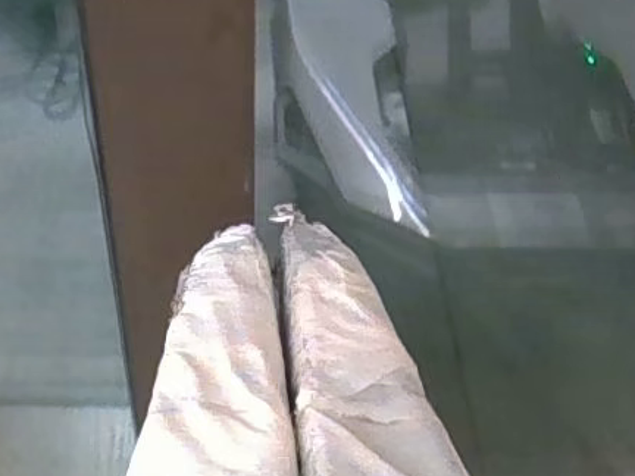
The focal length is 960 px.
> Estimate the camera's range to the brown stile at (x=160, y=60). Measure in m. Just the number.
0.456
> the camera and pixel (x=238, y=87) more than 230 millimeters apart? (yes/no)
Yes.
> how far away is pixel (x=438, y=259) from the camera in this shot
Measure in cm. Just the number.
66.0
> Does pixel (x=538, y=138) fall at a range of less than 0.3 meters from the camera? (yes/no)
No.
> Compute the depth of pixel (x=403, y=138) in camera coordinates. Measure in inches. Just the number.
22.8
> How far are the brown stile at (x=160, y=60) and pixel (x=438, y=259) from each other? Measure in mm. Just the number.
275
